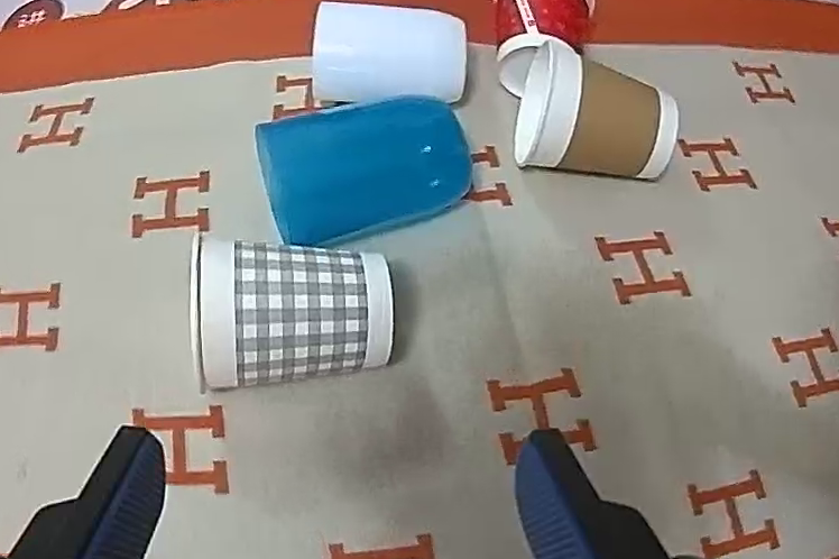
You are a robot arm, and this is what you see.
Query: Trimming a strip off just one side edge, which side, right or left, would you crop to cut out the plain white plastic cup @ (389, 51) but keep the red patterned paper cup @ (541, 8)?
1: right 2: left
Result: 2
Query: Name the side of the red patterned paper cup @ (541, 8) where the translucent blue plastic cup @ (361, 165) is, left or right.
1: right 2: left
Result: 2
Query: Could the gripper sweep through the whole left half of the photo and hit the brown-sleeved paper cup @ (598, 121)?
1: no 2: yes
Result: 1
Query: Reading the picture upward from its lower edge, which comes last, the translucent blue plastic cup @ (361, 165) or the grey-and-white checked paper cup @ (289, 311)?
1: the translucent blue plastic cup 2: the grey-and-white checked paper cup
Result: 1
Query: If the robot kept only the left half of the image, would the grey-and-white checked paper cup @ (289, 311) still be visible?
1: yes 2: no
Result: 1
